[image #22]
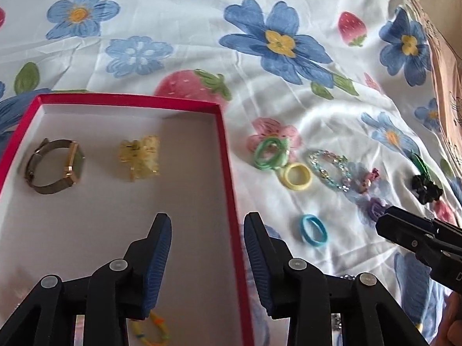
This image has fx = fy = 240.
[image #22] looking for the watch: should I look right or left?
left
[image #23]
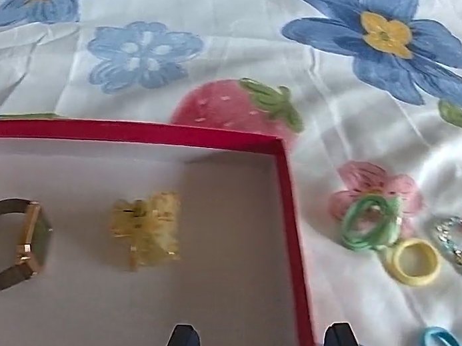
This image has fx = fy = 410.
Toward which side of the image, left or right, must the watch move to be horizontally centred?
right
